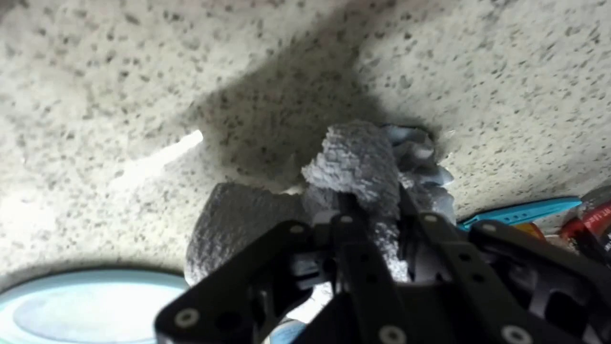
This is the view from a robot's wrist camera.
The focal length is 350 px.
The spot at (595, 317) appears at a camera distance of 92 mm.
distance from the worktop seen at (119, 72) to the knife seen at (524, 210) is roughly 313 mm
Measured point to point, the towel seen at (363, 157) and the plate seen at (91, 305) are 279 mm apart.
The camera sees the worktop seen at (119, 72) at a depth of 146 mm.
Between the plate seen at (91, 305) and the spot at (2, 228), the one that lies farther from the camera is the plate seen at (91, 305).
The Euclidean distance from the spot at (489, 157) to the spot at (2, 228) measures 309 mm.
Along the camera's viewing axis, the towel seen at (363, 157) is 149 mm out.
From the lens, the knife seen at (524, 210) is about 298 mm away.
